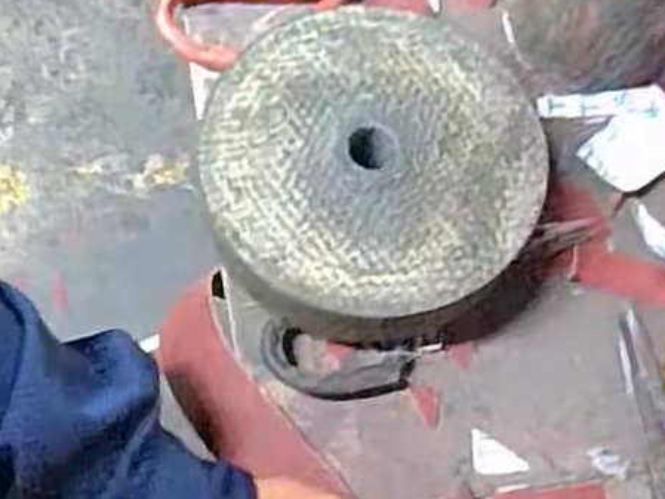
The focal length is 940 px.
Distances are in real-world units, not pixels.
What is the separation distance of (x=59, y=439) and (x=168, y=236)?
1.11 m

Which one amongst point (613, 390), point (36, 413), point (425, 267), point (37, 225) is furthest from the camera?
point (37, 225)

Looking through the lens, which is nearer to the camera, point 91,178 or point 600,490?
point 600,490

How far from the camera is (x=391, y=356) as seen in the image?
472mm

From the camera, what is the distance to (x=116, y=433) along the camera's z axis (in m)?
0.38

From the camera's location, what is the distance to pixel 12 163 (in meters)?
1.48

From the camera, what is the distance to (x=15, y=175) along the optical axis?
1.48 metres

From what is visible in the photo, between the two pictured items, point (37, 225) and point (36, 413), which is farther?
point (37, 225)

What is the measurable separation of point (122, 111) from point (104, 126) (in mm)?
37

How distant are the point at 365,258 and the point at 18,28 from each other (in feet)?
4.20

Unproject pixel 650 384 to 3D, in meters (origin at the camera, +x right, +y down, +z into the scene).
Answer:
(0.163, 0.070, 0.490)

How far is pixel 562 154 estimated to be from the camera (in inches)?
20.80

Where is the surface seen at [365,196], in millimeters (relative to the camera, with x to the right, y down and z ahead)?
(15, -25, 456)

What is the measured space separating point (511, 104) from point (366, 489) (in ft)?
0.67

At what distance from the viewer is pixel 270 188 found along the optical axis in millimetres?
454

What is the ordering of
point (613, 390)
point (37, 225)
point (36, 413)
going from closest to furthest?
point (36, 413) < point (613, 390) < point (37, 225)

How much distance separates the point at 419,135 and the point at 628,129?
0.438 feet

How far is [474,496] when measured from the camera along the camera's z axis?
46.9 cm

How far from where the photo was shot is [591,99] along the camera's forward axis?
1.774 feet

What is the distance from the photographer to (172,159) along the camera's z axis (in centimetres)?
149.7

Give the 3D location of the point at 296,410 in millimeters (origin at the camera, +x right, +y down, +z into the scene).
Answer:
(-18, 82, 472)

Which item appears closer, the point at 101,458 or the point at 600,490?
the point at 101,458

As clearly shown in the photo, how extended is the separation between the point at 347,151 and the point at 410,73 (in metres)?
0.06
